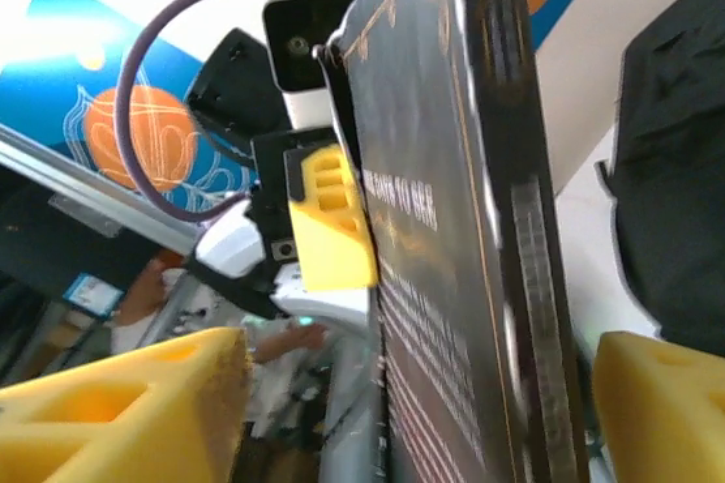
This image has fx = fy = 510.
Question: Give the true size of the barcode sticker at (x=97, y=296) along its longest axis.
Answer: 7.2 centimeters

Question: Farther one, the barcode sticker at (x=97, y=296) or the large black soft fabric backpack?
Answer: The barcode sticker

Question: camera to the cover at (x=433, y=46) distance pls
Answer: 7.6 centimeters

